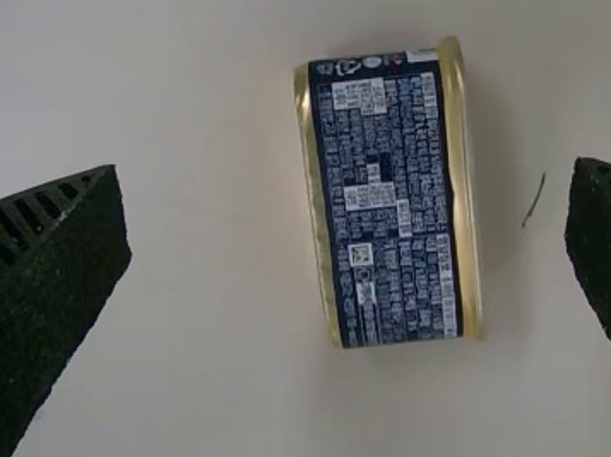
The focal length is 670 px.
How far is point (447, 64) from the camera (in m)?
0.20
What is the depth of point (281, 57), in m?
0.24
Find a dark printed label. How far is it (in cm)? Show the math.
Pixel: (377, 106)
Opposite edges: (373, 57), (401, 342)
Apparent size = √((401 - 373)² + (342 - 57)²) = 286 px
Actual size ≈ 8.9 cm
Depth = focal length × actual size / apparent size = 670 × 8.9 / 286 = 20.8 cm
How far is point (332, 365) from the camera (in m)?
0.27
